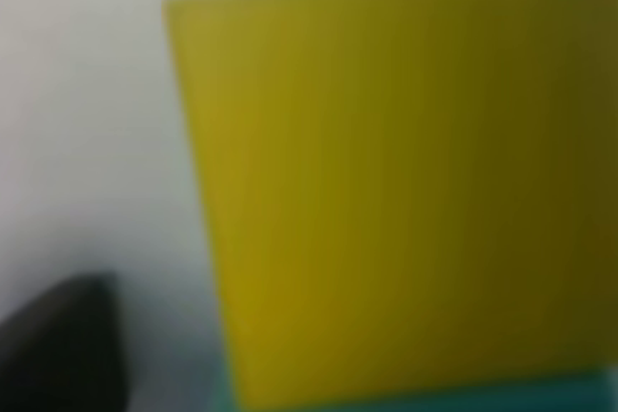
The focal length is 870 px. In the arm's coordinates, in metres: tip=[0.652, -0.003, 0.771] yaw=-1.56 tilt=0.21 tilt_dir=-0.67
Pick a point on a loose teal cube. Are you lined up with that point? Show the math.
Loose teal cube: at (407, 411)
Going straight down, the gripper lands at: (450, 291)
Offset right in the image ≈ -0.011 m
Offset up in the image ≈ 0.005 m (measured in the arm's xy plane; from this camera angle, the point appears below the landing spot)
Image right, in the arm's axes = (cos(yaw), sin(yaw)) = (cos(-1.56), sin(-1.56)) = (0.011, -1.000)
Image up, in the arm's axes = (-sin(yaw), cos(yaw)) = (1.000, 0.011)
Move = offset right × image right + offset up × image up = -0.011 × (0.011, -1.000) + 0.005 × (1.000, 0.011) = (0.005, 0.011) m
New position = tip + move = (0.652, -0.003) + (0.005, 0.011) = (0.657, 0.008) m
Distance to move = √(0.005² + 0.011²) = 0.012 m
Lined up (within 0.02 m)? 0.012 < 0.02, so yes
